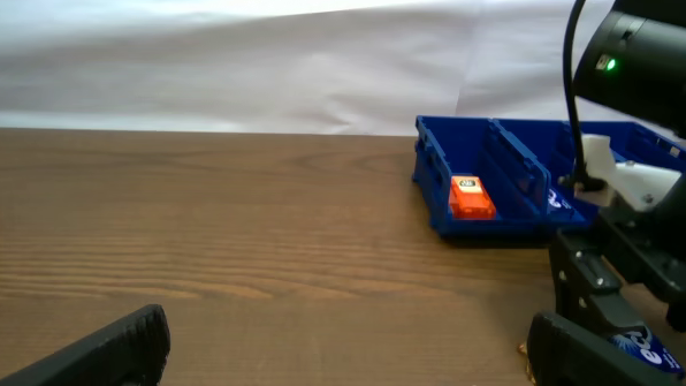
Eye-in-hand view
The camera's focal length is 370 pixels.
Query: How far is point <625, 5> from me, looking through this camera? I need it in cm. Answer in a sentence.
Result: That's 19.5 cm.
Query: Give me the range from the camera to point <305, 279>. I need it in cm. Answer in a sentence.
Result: Its depth is about 34.5 cm.
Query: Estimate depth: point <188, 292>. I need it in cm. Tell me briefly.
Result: Somewhere near 32.6 cm.
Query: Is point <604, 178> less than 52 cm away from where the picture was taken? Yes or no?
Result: Yes.
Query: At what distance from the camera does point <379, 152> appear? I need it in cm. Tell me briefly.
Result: About 58.0 cm from the camera.
